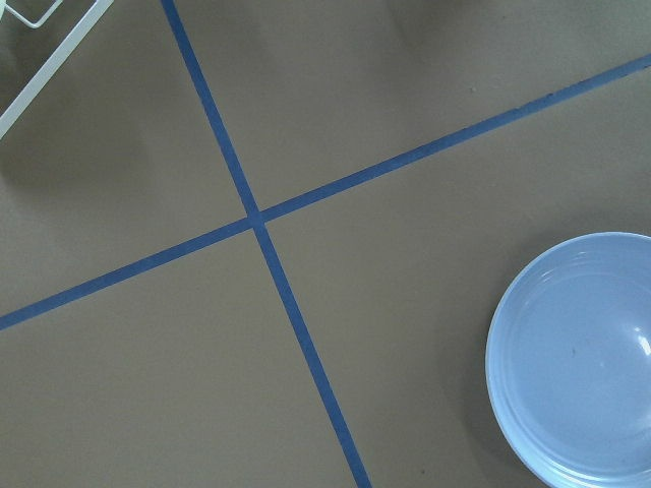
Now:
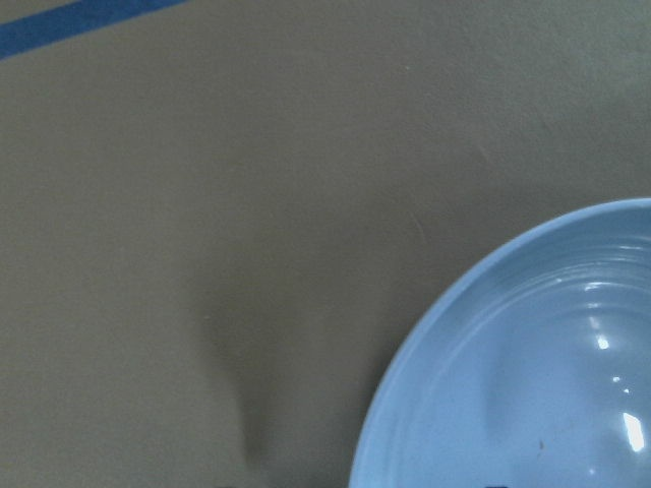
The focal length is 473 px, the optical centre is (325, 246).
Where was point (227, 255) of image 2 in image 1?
[423, 266]
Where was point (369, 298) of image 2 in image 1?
[485, 282]
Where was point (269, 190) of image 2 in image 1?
[439, 238]
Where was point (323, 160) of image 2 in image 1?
[461, 225]
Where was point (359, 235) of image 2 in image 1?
[478, 255]
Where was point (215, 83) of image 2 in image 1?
[415, 198]
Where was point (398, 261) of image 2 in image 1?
[497, 266]
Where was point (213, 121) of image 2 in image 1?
[415, 212]
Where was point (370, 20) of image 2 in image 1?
[476, 168]
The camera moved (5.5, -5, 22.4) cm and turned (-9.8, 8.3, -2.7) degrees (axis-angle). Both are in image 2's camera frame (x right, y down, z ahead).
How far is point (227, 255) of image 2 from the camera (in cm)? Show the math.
Match in image 1: (423, 266)
Lens distortion: small
Without the rotation = (423, 266) rotated by (9.8, -8.3, 2.7) degrees = (354, 188)
Shift in x = 354 - 227 = 127 px
Pixels from centre = 354 - 325 = 29 px
Depth = (focal length × move right - pixels from centre × move ahead) / shift = (473 × 5.5 - 29 × 22.4) / 127 = (2601.5 - 649.6) / 127 = 1951.9 / 127 = 15.4 cm
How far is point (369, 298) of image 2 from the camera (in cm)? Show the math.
Match in image 1: (485, 282)
Lens distortion: small
Without the rotation = (485, 282) rotated by (9.8, -8.3, 2.7) degrees = (412, 207)
Shift in y = 207 - 298 = -91 px
Pixels from centre = 207 - 246 = -39 px
Depth = (focal length × move down - pixels from centre × move ahead) / shift = (473 × (-5) - (-39) × 22.4) / (-91) = (-2365 - (-873.6)) / (-91) = -1491.4 / (-91) = 16.4 cm
